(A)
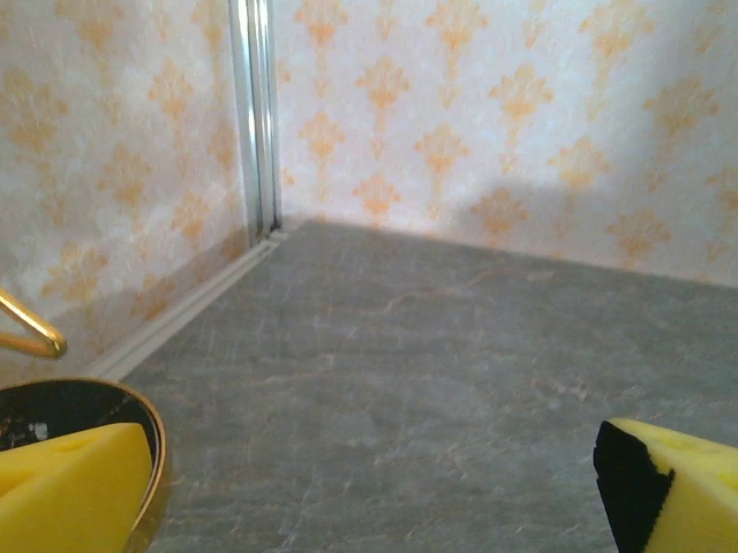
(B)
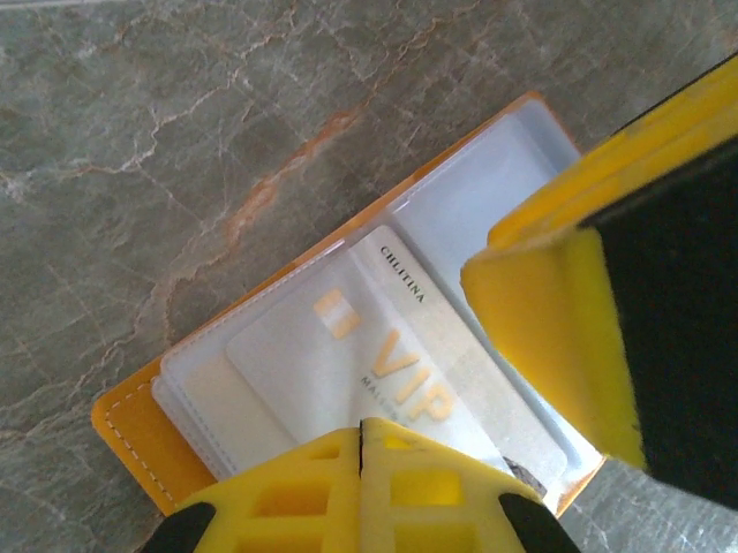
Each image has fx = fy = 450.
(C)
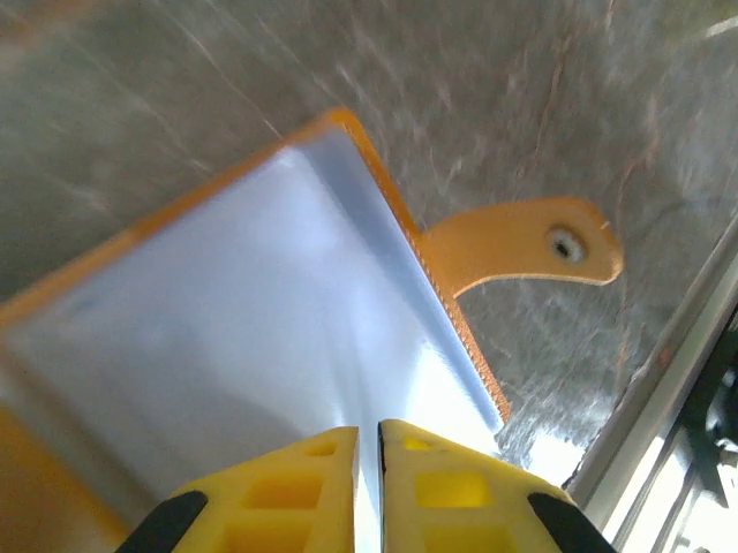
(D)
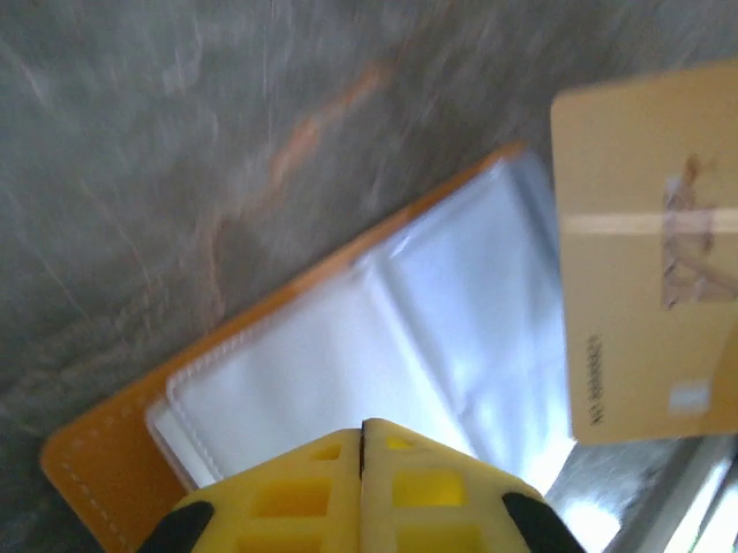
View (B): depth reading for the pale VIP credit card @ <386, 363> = 0.114 metres
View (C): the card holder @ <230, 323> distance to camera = 0.095 metres
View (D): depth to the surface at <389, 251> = 0.125 metres
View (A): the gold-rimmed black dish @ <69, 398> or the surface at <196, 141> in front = the gold-rimmed black dish @ <69, 398>
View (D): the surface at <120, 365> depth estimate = 0.091 metres
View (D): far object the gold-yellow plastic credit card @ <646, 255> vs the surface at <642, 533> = the surface at <642, 533>
